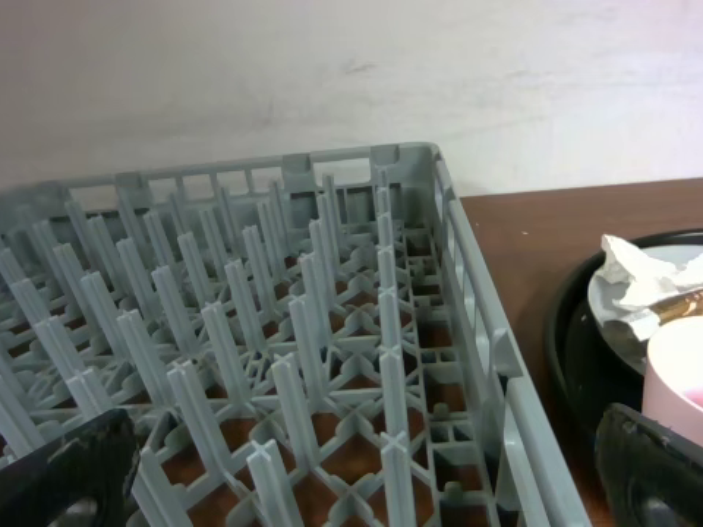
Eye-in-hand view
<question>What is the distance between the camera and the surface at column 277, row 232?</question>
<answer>49.9 centimeters</answer>
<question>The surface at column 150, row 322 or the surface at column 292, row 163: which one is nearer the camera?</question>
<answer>the surface at column 150, row 322</answer>
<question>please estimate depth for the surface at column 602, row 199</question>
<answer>55.1 centimeters</answer>
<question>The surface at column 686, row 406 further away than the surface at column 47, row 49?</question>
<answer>no</answer>
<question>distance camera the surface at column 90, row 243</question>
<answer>52.0 centimeters</answer>
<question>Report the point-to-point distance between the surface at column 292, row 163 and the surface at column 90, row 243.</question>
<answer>23.4 centimeters</answer>
